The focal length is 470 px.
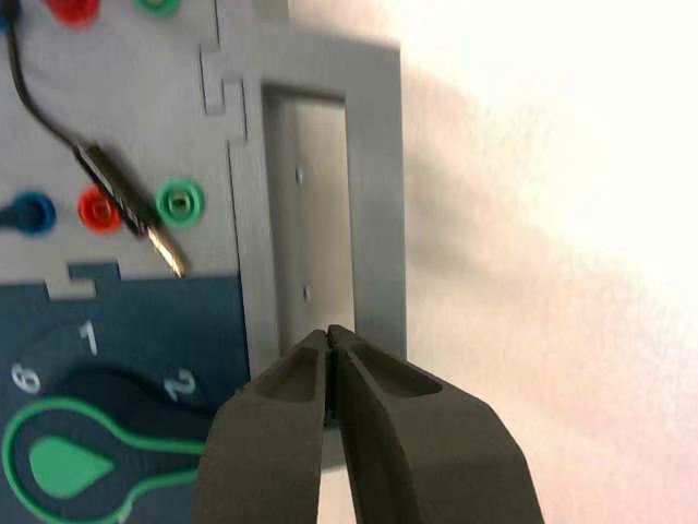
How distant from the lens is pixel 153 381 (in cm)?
14.1

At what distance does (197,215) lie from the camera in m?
0.130

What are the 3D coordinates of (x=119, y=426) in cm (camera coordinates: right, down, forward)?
(-6.4, 4.6, 12.2)

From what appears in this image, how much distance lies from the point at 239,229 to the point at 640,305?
19.0cm

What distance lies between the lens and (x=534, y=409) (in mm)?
237

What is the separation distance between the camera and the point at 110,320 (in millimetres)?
137

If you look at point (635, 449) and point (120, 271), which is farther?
point (635, 449)

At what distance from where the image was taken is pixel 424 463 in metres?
0.072

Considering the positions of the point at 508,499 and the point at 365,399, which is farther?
the point at 365,399

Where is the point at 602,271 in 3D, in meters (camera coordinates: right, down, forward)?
(0.114, 0.004, 0.221)

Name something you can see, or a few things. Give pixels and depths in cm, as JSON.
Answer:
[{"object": "green knob", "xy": [64, 464], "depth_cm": 12.6}, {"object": "blue plug", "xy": [25, 213], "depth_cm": 12.8}, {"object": "green socket", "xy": [181, 201], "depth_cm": 13.1}, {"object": "loose black lead", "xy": [120, 201], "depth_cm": 12.4}]

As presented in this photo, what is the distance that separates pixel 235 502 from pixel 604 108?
0.695ft

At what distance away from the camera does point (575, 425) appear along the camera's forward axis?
238mm

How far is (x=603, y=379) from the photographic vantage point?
9.17 inches

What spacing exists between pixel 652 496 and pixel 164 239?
0.868 ft

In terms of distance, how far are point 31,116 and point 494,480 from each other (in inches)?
5.80

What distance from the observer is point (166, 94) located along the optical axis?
0.125 metres

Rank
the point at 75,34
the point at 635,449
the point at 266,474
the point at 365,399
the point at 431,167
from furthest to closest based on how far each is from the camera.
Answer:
the point at 635,449, the point at 431,167, the point at 75,34, the point at 365,399, the point at 266,474
